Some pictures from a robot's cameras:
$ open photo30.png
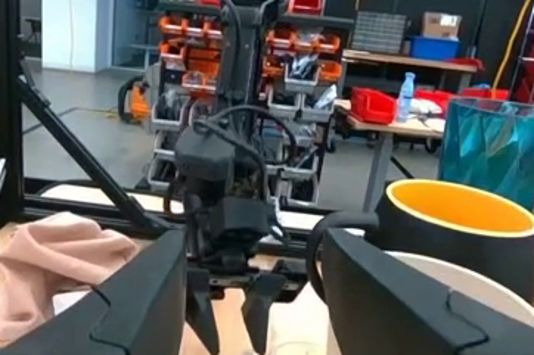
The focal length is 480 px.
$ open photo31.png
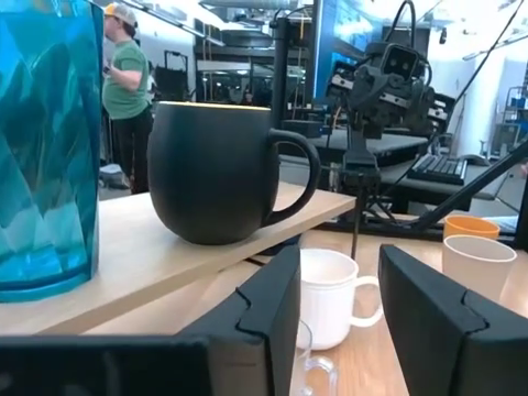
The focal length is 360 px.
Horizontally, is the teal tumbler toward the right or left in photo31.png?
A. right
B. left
B
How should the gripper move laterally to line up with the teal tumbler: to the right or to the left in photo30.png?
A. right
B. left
A
